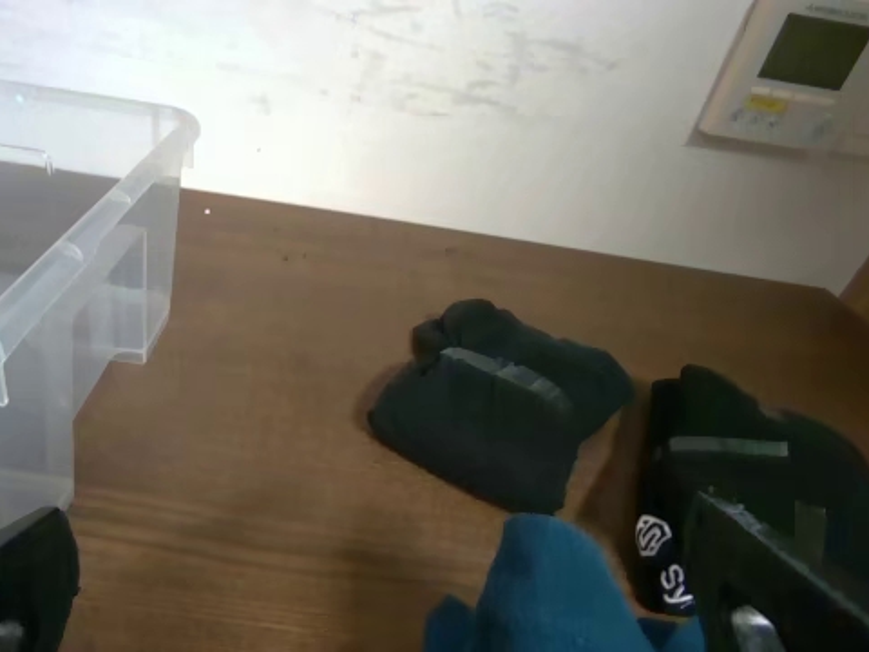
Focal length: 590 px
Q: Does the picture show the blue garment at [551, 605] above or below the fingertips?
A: below
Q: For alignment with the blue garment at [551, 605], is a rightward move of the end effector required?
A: yes
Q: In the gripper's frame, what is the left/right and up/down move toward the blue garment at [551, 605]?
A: right 52 mm, down 62 mm
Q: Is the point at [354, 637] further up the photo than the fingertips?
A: no
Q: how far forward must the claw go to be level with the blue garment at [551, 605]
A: 39 mm
